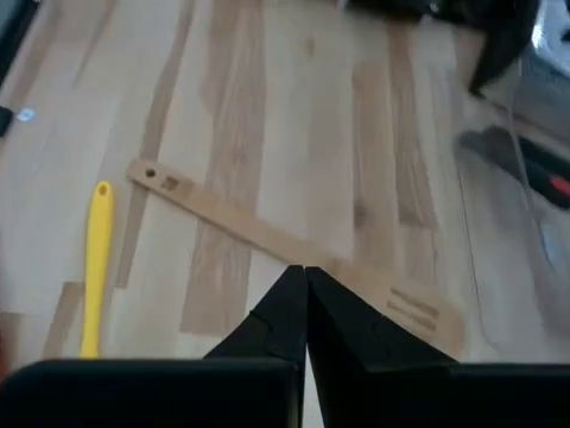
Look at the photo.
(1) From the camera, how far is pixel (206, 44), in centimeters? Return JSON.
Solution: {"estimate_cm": 39.3}
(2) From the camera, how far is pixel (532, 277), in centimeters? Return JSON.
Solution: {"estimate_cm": 36.5}
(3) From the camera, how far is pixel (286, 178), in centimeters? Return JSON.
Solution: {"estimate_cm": 35.0}
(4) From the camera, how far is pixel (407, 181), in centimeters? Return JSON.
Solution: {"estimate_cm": 37.9}
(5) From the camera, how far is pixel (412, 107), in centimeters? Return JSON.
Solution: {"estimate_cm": 42.1}
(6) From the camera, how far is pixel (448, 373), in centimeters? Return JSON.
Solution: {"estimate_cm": 3.6}
